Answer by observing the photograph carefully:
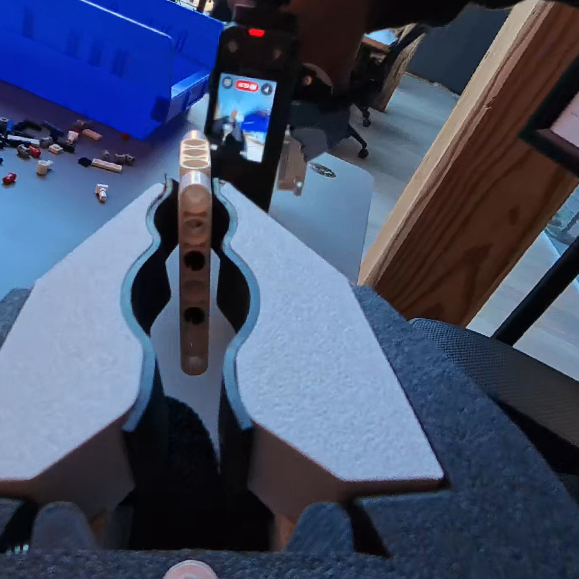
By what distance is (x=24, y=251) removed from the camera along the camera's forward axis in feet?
0.889

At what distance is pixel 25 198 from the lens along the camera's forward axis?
309 millimetres

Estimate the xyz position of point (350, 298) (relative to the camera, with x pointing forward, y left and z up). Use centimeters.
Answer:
(9.8, -1.0, -0.1)

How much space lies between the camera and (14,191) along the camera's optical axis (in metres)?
0.311

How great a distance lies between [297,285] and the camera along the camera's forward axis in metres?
0.100

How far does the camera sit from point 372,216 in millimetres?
2673

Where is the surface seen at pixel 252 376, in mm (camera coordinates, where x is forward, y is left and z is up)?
(80, 7, -13)

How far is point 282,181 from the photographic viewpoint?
46.0 cm

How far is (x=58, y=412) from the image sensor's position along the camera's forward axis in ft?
0.227

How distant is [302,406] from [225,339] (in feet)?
0.714

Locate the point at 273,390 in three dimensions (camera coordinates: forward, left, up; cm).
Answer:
(7.8, 0.3, -1.5)

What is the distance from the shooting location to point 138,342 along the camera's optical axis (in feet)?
0.269

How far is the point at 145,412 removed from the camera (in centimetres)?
7.2
